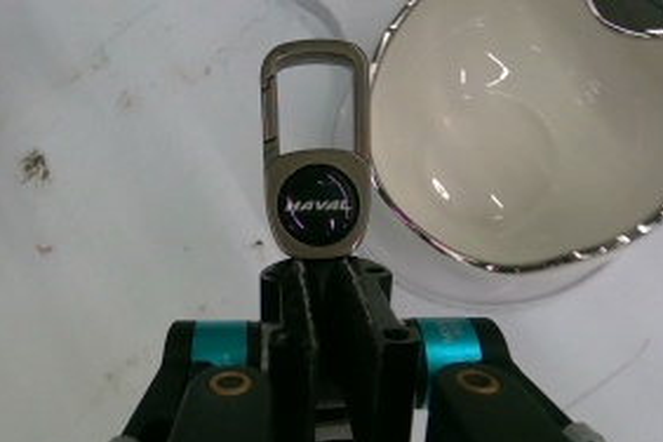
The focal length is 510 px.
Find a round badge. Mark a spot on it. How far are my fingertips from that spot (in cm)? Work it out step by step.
Where the fingertips would meet: at (307, 311), depth ≈ 11.2 cm
Round badge: at (318, 193), depth ≈ 12.1 cm
Ahead = object depth - fingertip depth = 12.1 - 11.2 = 0.9 cm
Right of the fingertips ≈ 0.3 cm
Down from the fingertips ≈ -2.7 cm
Total distance = sqrt(ahead^2 + right^2 + down^2) = sqrt(0.9^2 + 0.3^2 + (-2.7)^2) = 2.9 cm
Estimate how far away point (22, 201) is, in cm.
32.7
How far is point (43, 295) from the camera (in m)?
0.32
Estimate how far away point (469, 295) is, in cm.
26.1
